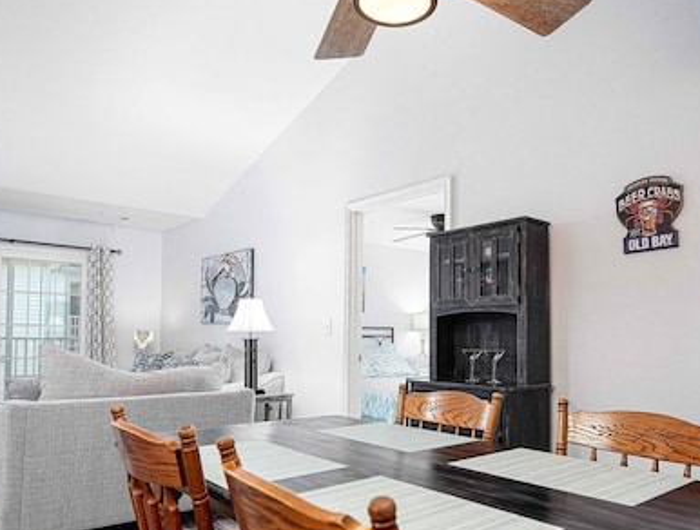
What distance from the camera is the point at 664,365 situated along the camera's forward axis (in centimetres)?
259

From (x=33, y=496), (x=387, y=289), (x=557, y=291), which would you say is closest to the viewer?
(x=33, y=496)

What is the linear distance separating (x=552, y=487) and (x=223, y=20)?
3805 millimetres

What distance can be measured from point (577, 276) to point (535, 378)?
59 cm

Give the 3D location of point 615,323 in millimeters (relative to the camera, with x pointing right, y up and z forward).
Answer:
(1344, -308, 2794)

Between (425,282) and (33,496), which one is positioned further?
(425,282)

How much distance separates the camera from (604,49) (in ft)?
9.83

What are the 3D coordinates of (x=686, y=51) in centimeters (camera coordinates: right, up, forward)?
(155, 97, 270)

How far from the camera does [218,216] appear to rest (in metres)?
6.29

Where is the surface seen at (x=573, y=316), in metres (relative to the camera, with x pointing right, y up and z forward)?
(1.20, -0.29, 2.96)

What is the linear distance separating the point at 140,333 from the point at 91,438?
448 cm

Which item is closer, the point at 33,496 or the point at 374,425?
the point at 374,425

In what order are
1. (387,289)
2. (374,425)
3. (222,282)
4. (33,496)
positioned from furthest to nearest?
(387,289), (222,282), (33,496), (374,425)

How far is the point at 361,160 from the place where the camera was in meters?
4.42

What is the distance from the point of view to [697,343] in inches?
98.5

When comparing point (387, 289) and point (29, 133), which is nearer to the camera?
point (29, 133)

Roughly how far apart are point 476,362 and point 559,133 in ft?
4.49

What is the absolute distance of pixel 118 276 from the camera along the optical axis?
6.99 meters

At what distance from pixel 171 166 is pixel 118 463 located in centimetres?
361

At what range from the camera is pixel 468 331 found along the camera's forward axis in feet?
11.3

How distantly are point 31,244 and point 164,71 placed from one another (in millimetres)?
3152

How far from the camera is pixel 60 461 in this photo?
255cm

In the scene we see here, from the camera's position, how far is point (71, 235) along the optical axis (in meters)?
6.67
